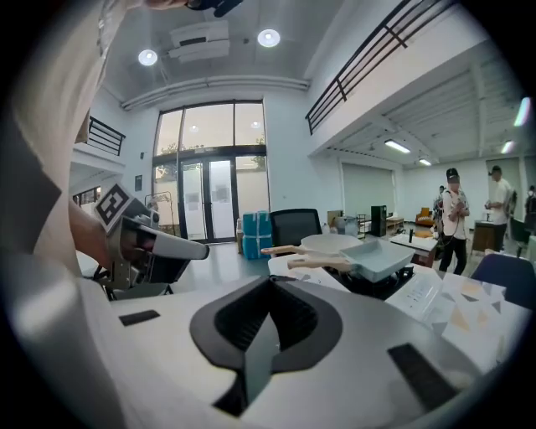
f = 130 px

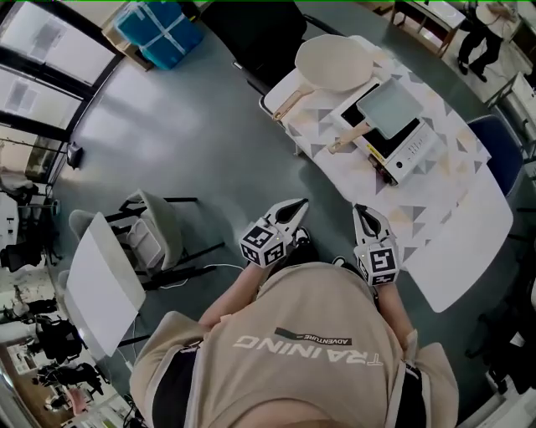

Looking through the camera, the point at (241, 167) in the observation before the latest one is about 346 cm away.
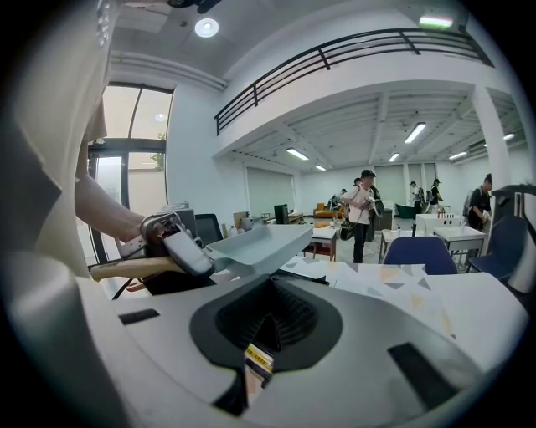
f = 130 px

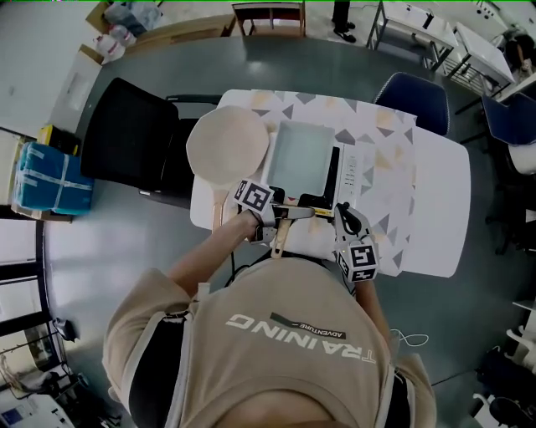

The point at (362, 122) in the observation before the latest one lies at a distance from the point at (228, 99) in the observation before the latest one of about 353 cm.
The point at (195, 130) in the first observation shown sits 311 cm from the camera.
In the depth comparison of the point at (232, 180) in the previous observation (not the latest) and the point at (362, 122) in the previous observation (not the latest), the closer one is the point at (362, 122) in the previous observation (not the latest).
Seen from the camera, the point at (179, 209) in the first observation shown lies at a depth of 321 cm.
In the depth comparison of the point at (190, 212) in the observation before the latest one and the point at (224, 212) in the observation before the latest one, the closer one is the point at (190, 212) in the observation before the latest one.
